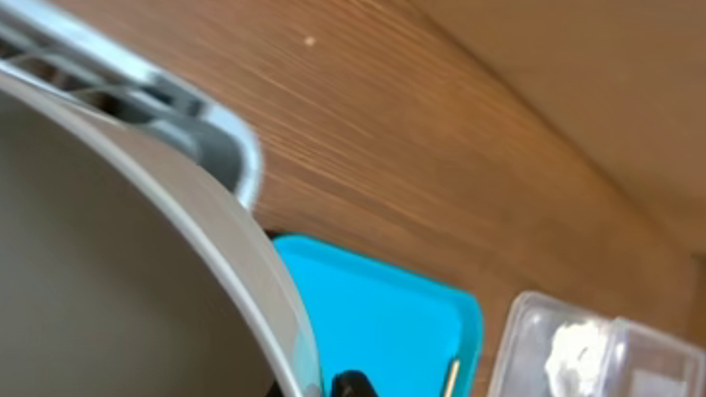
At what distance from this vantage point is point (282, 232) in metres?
0.44

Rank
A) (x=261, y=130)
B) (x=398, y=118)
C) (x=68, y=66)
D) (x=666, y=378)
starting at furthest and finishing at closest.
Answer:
1. (x=666, y=378)
2. (x=398, y=118)
3. (x=261, y=130)
4. (x=68, y=66)

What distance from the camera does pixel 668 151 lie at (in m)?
0.66

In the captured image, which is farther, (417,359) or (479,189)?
(479,189)

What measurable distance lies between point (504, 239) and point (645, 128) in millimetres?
173

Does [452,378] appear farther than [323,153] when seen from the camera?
Yes

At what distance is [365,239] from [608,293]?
19.20 inches

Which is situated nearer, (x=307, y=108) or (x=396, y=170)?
(x=307, y=108)

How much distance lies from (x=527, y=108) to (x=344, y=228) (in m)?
0.28

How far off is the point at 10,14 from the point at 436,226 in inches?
15.37

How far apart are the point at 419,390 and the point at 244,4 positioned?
36.6 centimetres

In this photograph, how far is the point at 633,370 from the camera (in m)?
0.87

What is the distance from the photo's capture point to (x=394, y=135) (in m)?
0.51

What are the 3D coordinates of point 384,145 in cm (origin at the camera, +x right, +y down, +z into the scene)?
(2.5, -4.3, 50.7)

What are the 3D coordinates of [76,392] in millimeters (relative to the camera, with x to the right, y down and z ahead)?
(-61, 43, 137)

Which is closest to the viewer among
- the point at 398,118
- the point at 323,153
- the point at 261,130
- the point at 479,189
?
the point at 261,130

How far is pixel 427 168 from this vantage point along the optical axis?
54.7cm

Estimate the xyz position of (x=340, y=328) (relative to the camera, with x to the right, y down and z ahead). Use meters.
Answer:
(-0.010, 0.100, 0.488)

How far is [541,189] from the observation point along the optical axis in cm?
69.5

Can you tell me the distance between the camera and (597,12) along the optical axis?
44.4 cm

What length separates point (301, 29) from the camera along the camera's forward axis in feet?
1.42

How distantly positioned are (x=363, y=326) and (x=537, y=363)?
30.6 centimetres

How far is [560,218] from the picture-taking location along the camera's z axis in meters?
0.73
